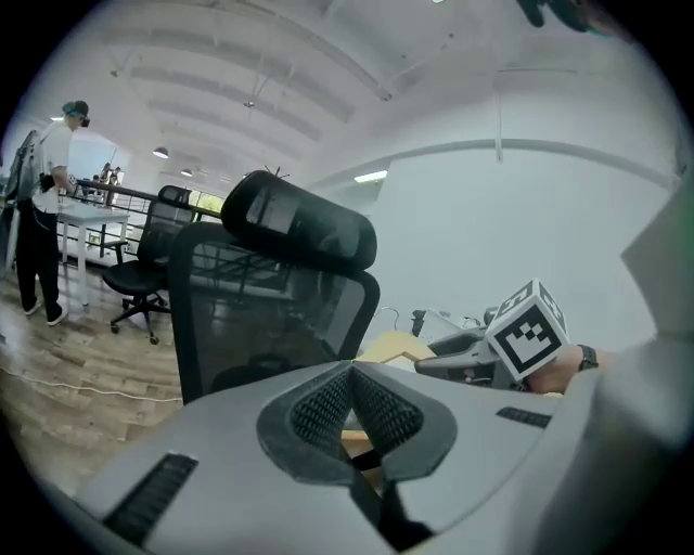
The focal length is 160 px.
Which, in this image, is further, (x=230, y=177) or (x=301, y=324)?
(x=230, y=177)

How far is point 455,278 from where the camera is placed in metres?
0.879

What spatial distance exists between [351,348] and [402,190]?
1.367 meters

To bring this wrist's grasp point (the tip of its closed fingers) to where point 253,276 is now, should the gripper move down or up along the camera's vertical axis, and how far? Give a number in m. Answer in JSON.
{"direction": "up", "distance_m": 0.058}

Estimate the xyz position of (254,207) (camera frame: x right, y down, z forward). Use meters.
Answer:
(-0.180, -0.133, 0.265)

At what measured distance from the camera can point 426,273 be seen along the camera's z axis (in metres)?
1.031

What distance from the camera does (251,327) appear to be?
0.302 m

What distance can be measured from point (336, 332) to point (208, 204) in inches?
259.50

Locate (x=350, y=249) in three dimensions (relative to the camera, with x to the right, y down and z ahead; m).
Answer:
(-0.001, -0.072, 0.396)

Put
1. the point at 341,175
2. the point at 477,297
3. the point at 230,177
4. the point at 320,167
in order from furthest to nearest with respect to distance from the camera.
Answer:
1. the point at 230,177
2. the point at 320,167
3. the point at 341,175
4. the point at 477,297

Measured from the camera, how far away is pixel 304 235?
1.114 ft

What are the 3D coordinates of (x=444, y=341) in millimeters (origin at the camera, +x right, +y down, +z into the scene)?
(155, 105, 243)

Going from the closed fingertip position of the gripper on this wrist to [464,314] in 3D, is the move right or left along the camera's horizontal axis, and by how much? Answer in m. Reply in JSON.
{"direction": "right", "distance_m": 0.625}

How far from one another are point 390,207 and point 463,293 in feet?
3.094

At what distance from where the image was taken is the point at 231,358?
0.275 m

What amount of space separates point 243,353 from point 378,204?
61.79 inches

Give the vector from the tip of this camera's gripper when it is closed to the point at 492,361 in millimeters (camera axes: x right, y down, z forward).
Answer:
(150, 39, 28)

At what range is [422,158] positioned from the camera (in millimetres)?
1174

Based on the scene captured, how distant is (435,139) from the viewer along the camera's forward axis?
1.021m

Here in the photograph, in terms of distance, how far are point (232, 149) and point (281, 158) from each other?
1.640m

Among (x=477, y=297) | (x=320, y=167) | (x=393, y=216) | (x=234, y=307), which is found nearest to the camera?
(x=234, y=307)

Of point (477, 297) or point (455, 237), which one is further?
point (455, 237)

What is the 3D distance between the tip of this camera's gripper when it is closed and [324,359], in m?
0.342

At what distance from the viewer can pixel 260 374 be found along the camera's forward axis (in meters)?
0.309

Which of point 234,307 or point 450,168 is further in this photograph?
point 450,168

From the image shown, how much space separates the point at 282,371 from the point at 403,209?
135.0 centimetres

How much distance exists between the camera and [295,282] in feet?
1.172
